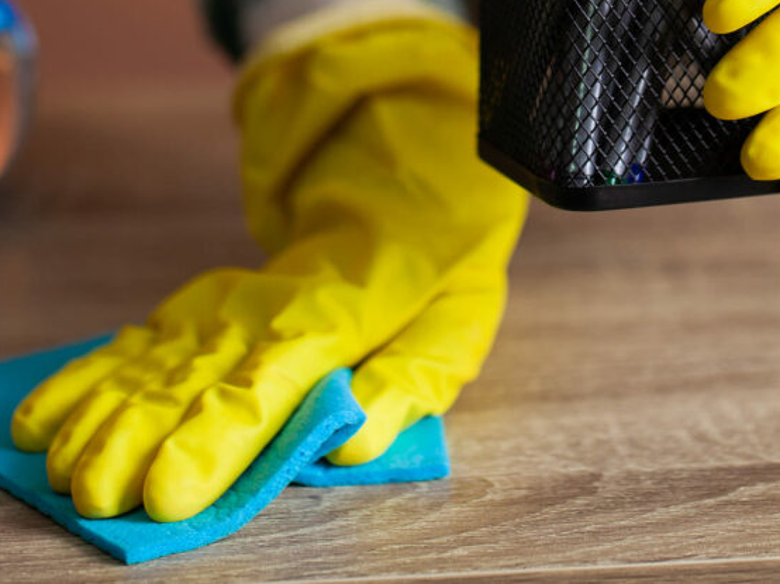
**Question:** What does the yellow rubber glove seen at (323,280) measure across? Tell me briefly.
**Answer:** Probably around 4.6 inches.

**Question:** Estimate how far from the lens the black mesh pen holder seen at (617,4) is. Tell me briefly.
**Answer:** 26.1 inches.

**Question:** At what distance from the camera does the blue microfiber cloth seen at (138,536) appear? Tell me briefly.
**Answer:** 25.7 inches, roughly.

